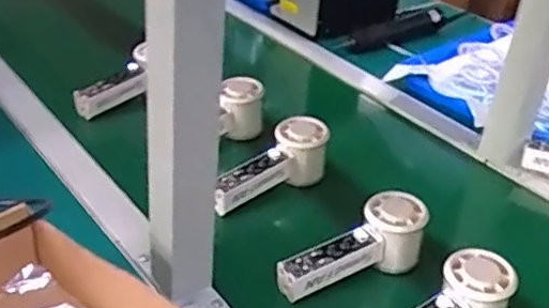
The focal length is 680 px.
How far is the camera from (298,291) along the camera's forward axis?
0.585m

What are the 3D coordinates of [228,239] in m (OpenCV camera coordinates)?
(-0.048, 0.089, 0.713)

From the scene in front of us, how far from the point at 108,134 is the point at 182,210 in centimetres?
37.7

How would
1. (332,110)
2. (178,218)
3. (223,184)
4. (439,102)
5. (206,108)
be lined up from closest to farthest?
(206,108) → (178,218) → (223,184) → (439,102) → (332,110)

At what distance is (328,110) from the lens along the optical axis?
116.5 cm

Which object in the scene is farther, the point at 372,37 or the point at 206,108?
the point at 372,37

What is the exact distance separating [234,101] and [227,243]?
167 mm

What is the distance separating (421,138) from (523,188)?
0.589ft

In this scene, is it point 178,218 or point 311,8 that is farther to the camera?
point 311,8

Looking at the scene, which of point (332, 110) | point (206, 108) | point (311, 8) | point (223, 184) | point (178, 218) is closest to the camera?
point (206, 108)

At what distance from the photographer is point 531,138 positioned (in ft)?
2.612

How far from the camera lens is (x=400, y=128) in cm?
99.3

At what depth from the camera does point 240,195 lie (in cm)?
69.0

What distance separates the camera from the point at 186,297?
1.898 ft

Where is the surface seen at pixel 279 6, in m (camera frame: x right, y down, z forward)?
(0.009, -0.240, 1.119)

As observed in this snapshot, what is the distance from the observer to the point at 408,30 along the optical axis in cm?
110.3

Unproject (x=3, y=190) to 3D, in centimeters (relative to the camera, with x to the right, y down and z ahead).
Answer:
(-29.3, 4.0, 73.7)

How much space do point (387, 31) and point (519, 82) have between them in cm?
35.4

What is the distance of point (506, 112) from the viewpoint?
0.790 metres

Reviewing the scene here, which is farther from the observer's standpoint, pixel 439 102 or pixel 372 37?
pixel 372 37

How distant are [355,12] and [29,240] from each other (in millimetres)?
709

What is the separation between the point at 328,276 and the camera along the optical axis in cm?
59.7

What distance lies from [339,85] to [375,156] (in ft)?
0.504
